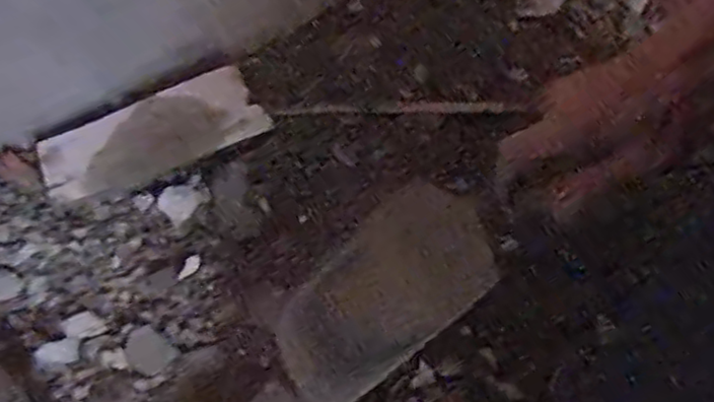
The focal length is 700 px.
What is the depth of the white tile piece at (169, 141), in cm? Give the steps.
Endpoints: (45, 183), (248, 98)
Physical span ~ 17.9 cm
Span in pixels = sqrt((248 - 45)**2 + (183 - 98)**2) = 220 px
Depth = focal length * physical span / span in pixels = 700 * 17.9 / 220 = 57.0 cm
